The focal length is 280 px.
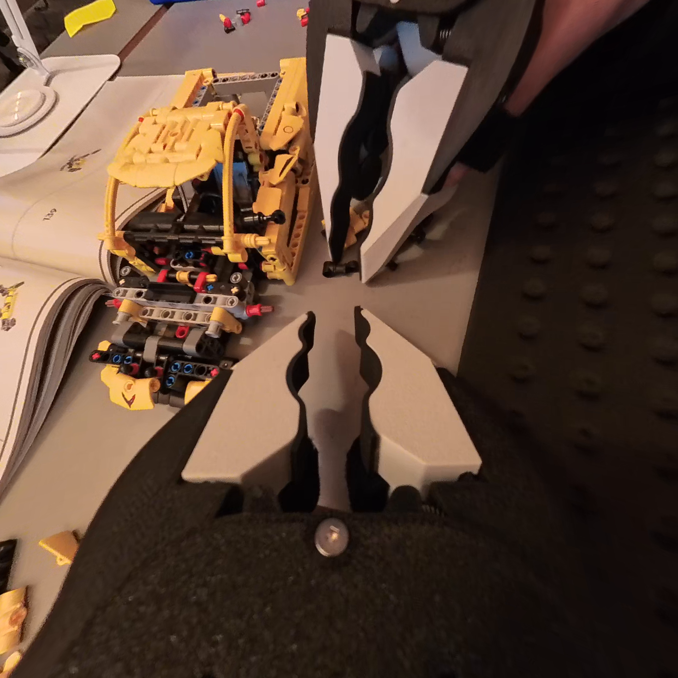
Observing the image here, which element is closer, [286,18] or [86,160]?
[86,160]

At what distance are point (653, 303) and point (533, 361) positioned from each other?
5.5cm

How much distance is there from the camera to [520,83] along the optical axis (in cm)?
10.8

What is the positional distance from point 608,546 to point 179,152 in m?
0.252

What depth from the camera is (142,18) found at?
39.1 cm

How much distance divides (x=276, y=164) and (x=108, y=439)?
0.196m

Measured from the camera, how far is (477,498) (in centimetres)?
5.9

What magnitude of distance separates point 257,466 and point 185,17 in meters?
0.568

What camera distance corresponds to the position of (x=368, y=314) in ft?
0.417

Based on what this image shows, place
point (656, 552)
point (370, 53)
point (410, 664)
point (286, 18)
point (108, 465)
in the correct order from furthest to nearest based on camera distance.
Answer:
1. point (286, 18)
2. point (108, 465)
3. point (370, 53)
4. point (656, 552)
5. point (410, 664)

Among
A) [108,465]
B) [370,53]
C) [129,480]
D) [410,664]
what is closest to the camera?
[410,664]

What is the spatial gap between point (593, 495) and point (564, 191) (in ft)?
0.491

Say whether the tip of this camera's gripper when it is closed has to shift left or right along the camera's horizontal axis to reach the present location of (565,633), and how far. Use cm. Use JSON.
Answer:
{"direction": "right", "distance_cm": 3.2}

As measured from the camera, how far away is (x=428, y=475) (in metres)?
0.064

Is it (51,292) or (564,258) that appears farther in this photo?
(51,292)

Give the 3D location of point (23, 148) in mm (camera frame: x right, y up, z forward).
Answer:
(-345, 208, 311)

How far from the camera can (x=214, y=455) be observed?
6.7 cm

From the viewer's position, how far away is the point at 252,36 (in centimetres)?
32.1

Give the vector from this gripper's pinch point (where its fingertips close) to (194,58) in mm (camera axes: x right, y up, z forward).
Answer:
(-166, 306, 172)

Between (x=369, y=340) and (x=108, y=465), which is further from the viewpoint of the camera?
(x=108, y=465)

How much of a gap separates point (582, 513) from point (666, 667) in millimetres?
40

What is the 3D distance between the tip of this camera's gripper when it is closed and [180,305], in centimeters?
9.5

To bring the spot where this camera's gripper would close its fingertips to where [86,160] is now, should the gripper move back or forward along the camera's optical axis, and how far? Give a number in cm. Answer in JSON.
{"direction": "forward", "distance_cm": 12.7}

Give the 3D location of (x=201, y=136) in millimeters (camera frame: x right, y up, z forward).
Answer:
(-74, 109, 153)

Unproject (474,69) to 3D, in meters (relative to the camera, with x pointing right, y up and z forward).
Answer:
(0.045, 0.090, 0.095)

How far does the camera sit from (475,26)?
0.297 feet

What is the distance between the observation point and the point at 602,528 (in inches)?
3.95
